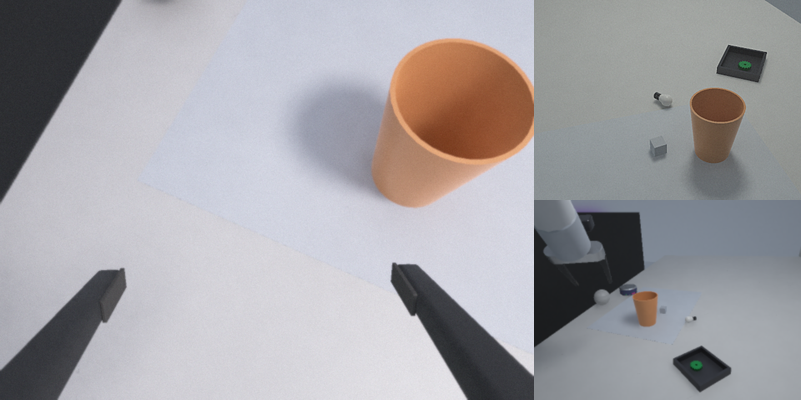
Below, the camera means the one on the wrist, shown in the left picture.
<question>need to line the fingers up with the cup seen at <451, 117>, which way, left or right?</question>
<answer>Right.</answer>
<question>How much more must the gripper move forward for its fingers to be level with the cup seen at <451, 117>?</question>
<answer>20.9cm.</answer>
